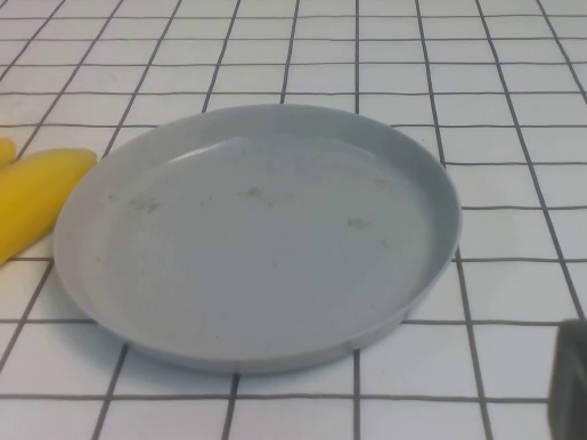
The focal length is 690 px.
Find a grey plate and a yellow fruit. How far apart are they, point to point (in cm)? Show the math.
Grey plate: pixel (261, 238), depth ≈ 35.4 cm
Yellow fruit: pixel (25, 196), depth ≈ 34.8 cm
Gap in the image plane ≈ 11.8 cm
Depth gap = 35.4 - 34.8 = 0.6 cm
Total distance = √(gap in the image plane² + depth gap²) = √(11.8² + 0.6²) = 11.8 cm
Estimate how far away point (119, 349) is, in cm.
30.2
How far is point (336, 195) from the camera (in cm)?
38.1
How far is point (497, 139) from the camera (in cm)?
43.8
